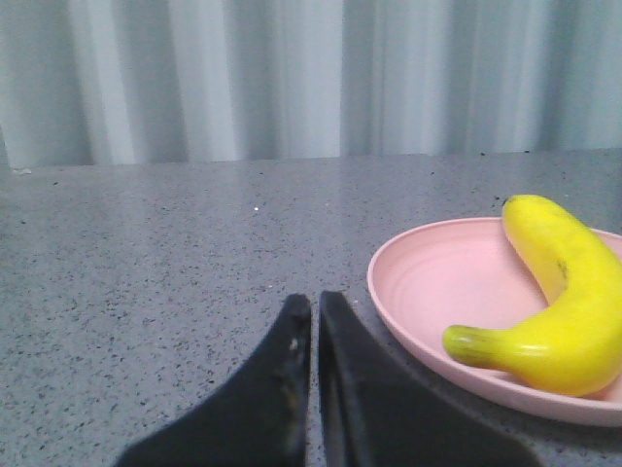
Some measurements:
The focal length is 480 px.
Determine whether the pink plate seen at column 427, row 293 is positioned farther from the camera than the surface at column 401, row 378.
yep

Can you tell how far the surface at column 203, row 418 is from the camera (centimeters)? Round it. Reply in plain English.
It's 6 centimeters away.

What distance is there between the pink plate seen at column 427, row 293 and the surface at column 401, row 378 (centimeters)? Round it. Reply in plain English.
It comes to 26 centimeters.

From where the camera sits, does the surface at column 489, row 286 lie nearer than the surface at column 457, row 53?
yep

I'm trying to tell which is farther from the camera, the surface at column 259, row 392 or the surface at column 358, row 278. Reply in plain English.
the surface at column 358, row 278

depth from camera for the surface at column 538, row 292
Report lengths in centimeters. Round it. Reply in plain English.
Close to 32 centimeters.

